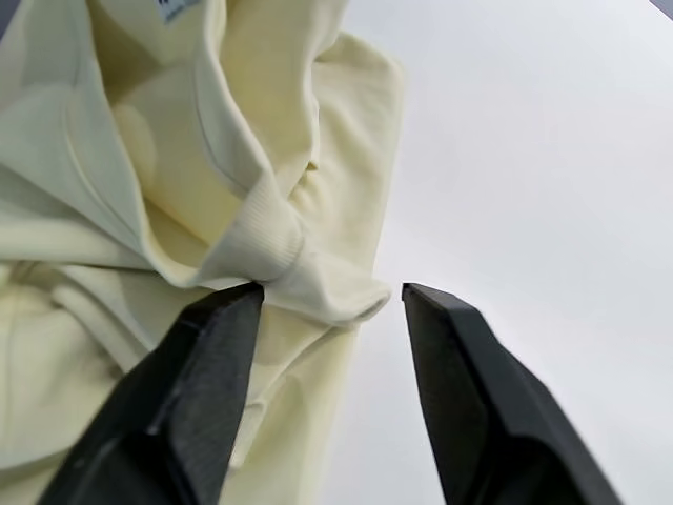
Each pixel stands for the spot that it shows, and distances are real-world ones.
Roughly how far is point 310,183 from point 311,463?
12.5 centimetres

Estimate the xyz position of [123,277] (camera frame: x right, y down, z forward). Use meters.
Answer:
(-0.070, 0.002, 0.106)

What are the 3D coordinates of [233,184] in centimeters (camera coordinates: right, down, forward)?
(-3.1, -2.6, 9.8)

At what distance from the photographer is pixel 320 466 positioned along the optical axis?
0.123 m

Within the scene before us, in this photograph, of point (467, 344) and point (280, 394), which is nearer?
point (467, 344)

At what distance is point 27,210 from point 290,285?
0.096 metres

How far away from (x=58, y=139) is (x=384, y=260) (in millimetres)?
136

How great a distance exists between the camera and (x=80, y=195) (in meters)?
0.102

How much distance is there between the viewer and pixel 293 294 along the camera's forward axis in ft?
0.332

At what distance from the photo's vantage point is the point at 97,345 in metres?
0.102

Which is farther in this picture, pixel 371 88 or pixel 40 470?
pixel 371 88

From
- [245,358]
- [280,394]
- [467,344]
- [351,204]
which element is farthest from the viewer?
[351,204]

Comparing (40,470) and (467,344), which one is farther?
(40,470)

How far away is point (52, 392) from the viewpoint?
0.095m

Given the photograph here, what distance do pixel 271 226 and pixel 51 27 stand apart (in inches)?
3.93

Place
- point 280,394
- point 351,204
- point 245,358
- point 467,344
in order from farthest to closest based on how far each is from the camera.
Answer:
point 351,204, point 280,394, point 245,358, point 467,344

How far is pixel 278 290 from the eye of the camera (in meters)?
0.099

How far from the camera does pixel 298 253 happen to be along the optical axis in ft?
0.303

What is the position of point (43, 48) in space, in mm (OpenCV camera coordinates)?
(-94, -71, 99)

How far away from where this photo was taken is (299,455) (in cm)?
11.8

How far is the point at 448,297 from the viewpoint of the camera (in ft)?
0.272

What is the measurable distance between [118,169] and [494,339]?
0.116m

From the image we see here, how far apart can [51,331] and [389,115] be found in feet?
0.661
